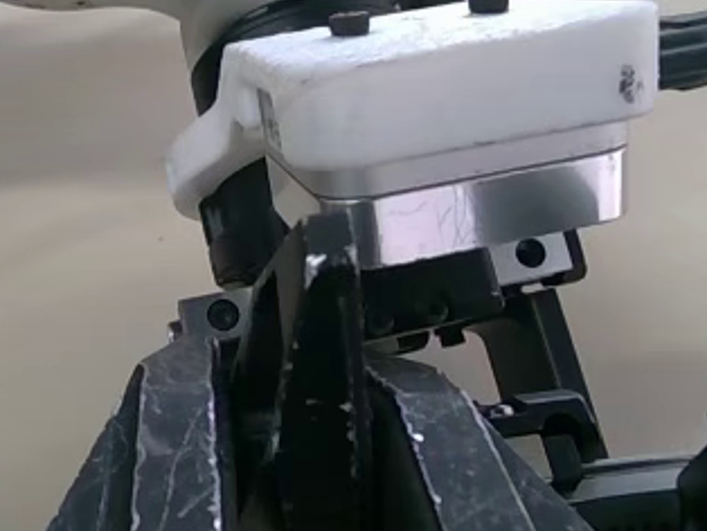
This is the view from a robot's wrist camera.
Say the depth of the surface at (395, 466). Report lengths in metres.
0.077
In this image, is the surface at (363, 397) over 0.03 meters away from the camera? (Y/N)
Y
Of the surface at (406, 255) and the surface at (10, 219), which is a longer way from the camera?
surface at (10, 219)
